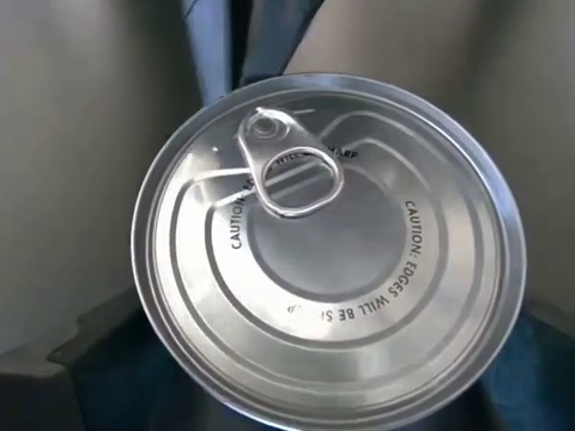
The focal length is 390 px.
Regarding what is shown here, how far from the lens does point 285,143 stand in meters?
0.085

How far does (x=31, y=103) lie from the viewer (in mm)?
153

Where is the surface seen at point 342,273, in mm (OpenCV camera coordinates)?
(11, 12, 79)

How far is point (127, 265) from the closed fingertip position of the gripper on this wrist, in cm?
5.8

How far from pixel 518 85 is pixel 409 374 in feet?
0.426

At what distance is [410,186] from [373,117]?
0.057 ft

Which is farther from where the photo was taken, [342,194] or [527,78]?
[527,78]

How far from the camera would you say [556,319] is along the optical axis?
7.5cm

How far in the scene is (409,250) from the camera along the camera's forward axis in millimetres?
80

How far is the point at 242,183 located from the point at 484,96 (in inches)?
4.41

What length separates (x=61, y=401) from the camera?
56 millimetres

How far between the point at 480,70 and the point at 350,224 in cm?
11.4

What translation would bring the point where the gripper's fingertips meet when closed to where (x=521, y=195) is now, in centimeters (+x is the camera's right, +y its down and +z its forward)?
(6.7, -2.6, 1.6)

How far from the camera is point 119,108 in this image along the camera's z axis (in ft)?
0.493

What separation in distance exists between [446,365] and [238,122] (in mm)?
66

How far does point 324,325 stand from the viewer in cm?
7.6

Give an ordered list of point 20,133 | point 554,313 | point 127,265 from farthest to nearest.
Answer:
1. point 20,133
2. point 127,265
3. point 554,313

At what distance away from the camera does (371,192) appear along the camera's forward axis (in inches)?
3.32

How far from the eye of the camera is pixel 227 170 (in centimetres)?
8.6

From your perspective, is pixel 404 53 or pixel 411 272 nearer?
pixel 411 272

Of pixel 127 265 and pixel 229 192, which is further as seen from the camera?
pixel 127 265

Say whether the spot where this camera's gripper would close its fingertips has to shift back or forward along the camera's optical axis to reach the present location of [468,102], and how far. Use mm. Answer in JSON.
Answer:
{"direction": "forward", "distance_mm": 37}

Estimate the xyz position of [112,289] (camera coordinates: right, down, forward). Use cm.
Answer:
(-5.2, 2.2, 11.4)

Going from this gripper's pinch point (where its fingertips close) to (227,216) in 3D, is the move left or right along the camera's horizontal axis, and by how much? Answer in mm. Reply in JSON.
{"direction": "left", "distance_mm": 22}

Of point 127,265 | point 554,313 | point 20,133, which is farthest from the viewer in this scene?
point 20,133

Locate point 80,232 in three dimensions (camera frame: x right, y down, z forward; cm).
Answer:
(-6.7, 0.6, 12.3)

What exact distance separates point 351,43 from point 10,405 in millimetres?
164
